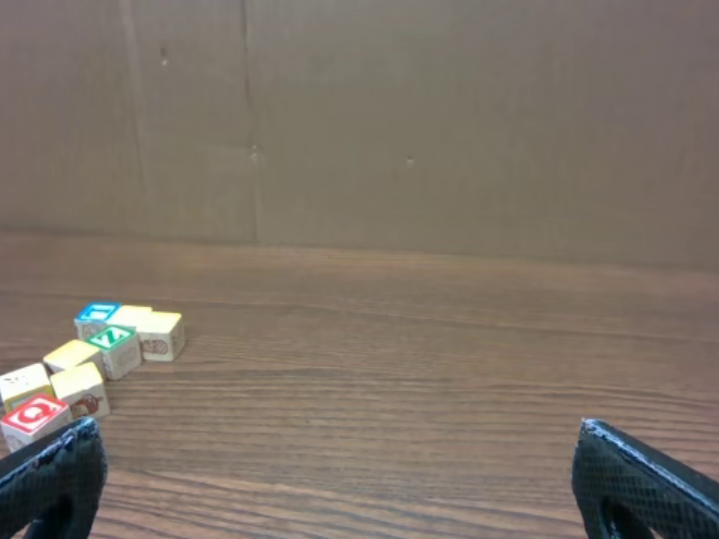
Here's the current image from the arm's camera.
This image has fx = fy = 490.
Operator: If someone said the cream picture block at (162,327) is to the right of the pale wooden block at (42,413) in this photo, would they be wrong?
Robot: no
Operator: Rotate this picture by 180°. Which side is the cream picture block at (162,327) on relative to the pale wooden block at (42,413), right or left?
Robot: left
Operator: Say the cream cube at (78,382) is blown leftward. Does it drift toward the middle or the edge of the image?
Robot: the edge
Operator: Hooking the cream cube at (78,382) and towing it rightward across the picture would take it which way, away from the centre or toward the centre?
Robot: toward the centre
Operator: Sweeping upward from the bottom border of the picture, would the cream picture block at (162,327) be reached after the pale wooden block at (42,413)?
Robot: yes
